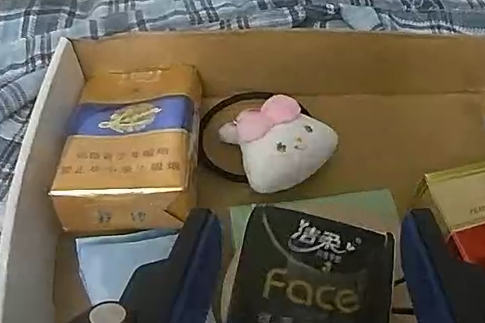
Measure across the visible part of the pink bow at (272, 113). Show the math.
Real size: about 2.9 cm
Endpoints: (237, 132), (296, 101)
Apparent size = sqrt((296 - 237)^2 + (132 - 101)^2) = 67 px
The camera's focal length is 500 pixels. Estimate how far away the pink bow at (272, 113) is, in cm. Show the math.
Distance = focal length * real size / apparent size = 500 * 2.9 / 67 = 21.6 cm
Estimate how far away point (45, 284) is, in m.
0.15
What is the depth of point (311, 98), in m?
0.26
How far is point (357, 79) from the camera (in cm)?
25.5
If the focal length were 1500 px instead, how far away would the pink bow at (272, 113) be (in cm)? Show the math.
Distance = focal length * real size / apparent size = 1500 * 2.9 / 67 = 64.9 cm
